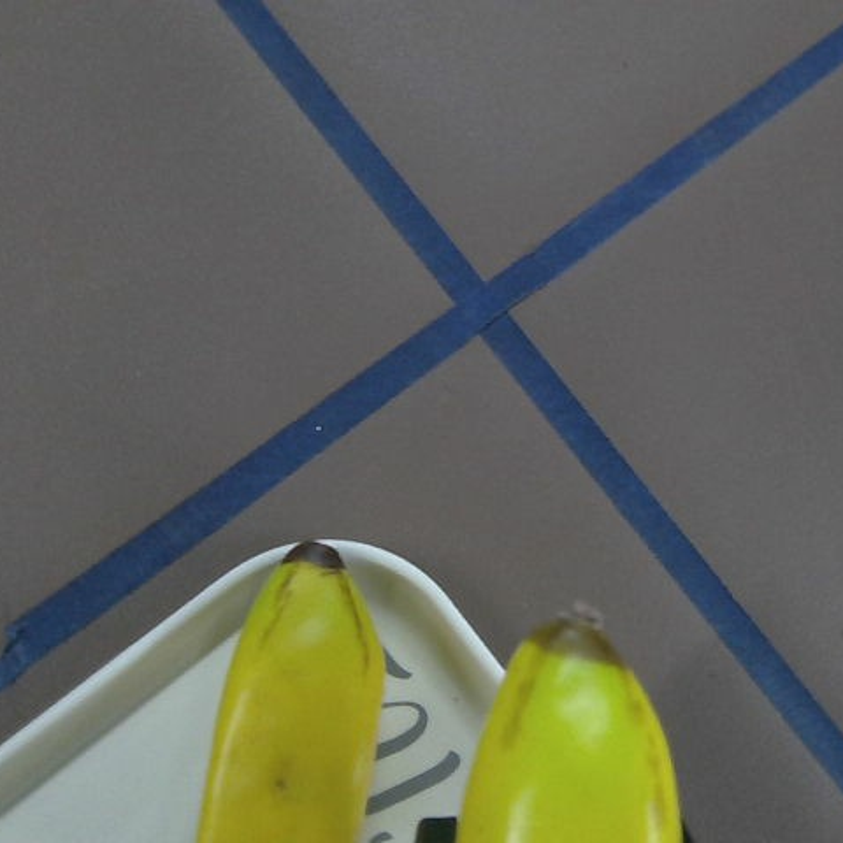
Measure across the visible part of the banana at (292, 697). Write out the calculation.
Real span ≈ 2.9 cm
Endpoints: (223, 686), (377, 712)
Span in the image = √((377 − 223)² + (712 − 686)²) = 156 px
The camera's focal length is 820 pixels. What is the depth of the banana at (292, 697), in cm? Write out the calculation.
Distance from the camera = focal length × real span / span in the image = 820 × 2.9 / 156 = 15.2 cm
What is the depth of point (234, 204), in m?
0.204
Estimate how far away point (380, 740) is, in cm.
18.7
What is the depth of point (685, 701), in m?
0.203
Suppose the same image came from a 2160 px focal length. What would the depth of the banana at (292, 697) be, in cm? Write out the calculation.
Distance from the camera = focal length × real span / span in the image = 2160 × 2.9 / 156 = 40.2 cm
